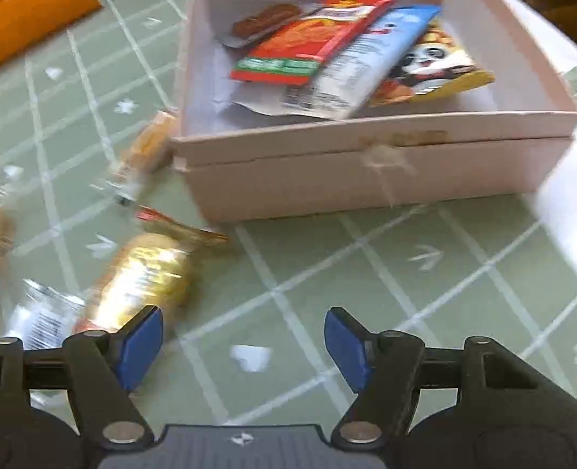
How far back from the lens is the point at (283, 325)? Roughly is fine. 188 mm
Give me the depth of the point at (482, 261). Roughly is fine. 194 mm
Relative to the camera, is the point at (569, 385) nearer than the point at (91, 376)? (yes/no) no
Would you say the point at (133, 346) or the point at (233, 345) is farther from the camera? the point at (233, 345)
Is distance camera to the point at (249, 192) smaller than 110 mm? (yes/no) no
